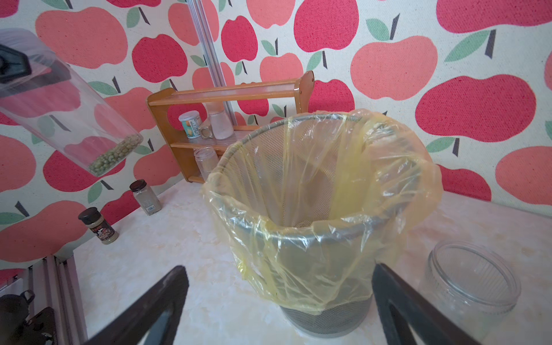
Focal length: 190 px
How far do you have to raise or lower the gripper, in its own frame, to point straight at the tall jar at (49, 99)? Answer: Looks like 6.0 centimeters up.
